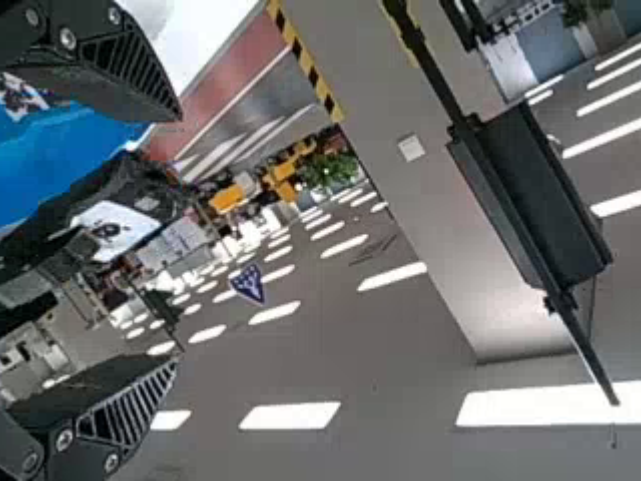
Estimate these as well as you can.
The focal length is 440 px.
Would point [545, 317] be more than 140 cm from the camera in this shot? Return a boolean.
true
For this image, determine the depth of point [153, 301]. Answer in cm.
875.3
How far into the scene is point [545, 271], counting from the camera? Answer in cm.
159.4
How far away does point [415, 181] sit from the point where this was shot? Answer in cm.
255.3
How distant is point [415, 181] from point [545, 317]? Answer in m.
1.106
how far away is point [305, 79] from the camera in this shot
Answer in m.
4.583
